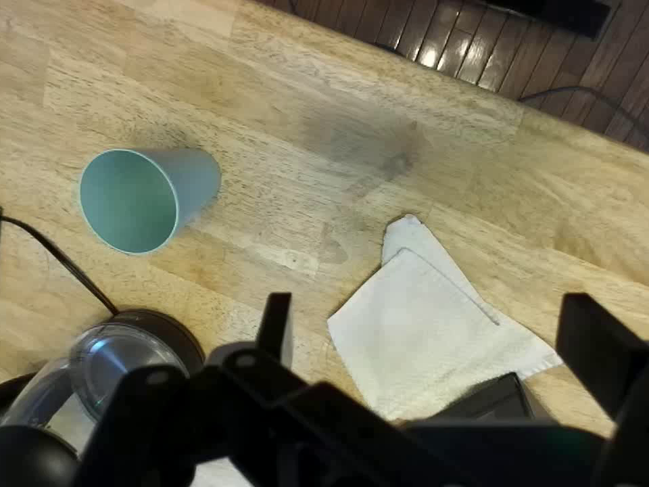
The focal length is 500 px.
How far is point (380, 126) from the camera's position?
473mm

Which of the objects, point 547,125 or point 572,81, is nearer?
point 547,125

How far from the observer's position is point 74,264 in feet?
1.967

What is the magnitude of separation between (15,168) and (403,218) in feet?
1.451

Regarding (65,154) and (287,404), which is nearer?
(287,404)

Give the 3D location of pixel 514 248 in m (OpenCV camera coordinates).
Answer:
(0.186, 0.005, 0.484)

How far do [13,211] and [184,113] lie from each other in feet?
0.839

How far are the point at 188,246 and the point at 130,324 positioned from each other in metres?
0.105

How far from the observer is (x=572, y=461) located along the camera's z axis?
0.278ft

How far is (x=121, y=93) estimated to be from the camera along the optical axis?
518mm

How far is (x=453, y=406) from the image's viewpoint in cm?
53.6

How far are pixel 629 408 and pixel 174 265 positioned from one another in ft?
1.751

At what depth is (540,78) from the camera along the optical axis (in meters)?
1.235

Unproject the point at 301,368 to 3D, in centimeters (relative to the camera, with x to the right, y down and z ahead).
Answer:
(-2.6, 14.6, 58.1)

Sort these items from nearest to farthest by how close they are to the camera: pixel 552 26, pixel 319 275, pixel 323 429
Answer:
pixel 323 429, pixel 319 275, pixel 552 26

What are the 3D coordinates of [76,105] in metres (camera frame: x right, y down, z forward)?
(-0.263, -0.147, 0.533)

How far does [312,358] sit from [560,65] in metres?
1.047

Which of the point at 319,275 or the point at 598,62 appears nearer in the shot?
the point at 319,275

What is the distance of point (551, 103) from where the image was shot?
124.6 cm

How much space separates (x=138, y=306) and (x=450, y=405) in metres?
0.380

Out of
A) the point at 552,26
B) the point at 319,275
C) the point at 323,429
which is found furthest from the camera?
the point at 552,26

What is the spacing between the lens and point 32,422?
45.5 cm

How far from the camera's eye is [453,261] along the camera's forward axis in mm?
500
